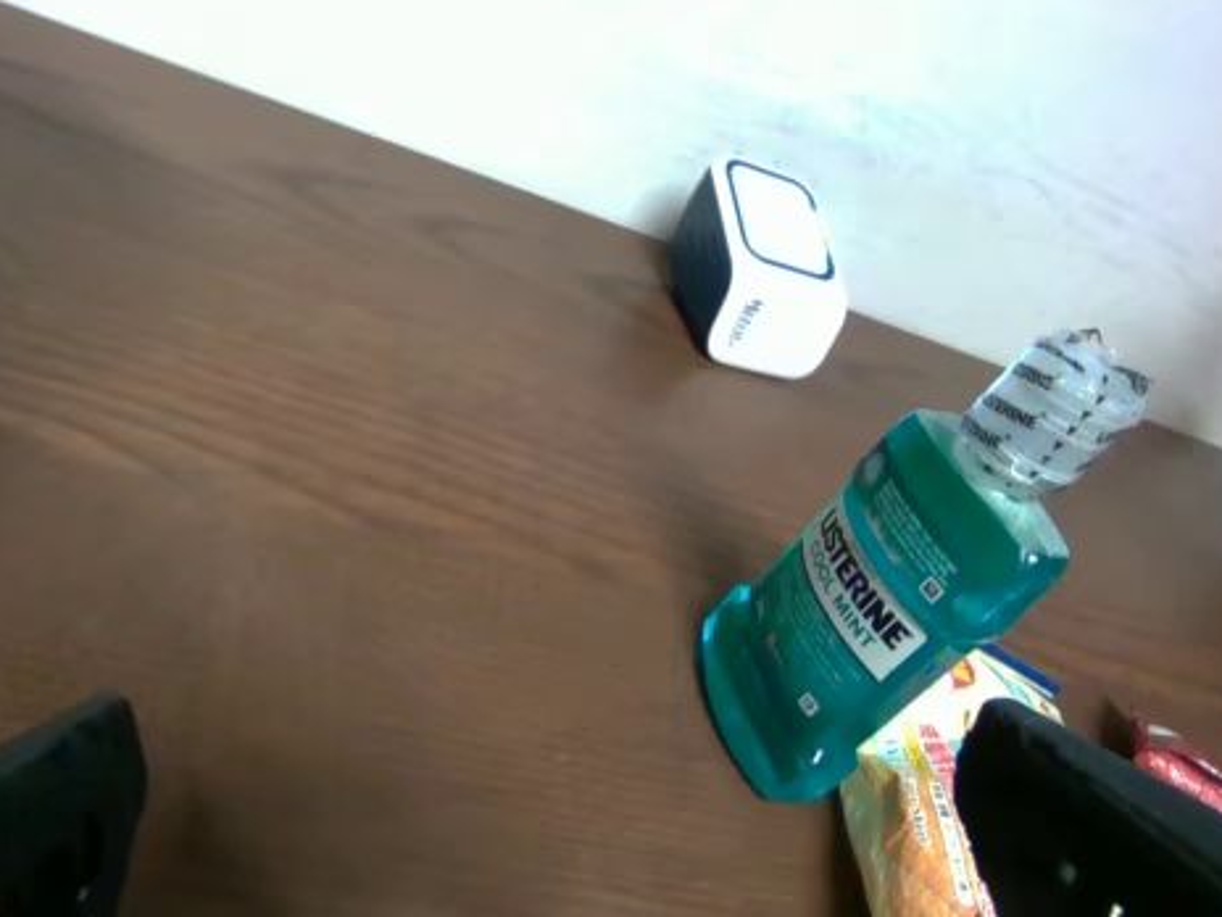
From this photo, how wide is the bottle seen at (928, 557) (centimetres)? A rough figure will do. 6 cm
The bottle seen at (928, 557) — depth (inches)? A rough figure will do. 10 in
